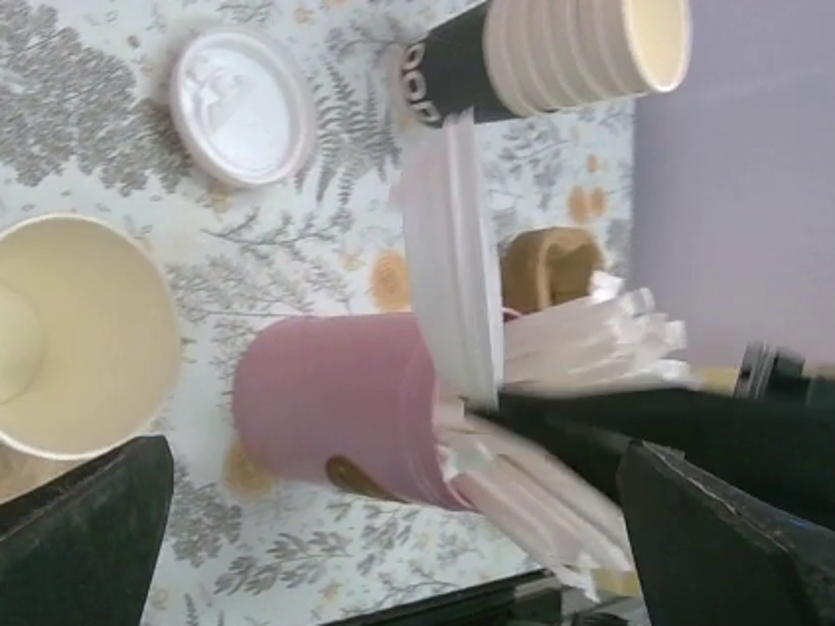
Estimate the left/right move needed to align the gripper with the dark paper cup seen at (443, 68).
Maybe 1.0in to the right.
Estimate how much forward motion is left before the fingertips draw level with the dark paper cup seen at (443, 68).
16.0in forward.
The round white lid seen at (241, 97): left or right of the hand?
Left!
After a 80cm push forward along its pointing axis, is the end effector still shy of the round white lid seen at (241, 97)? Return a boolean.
False
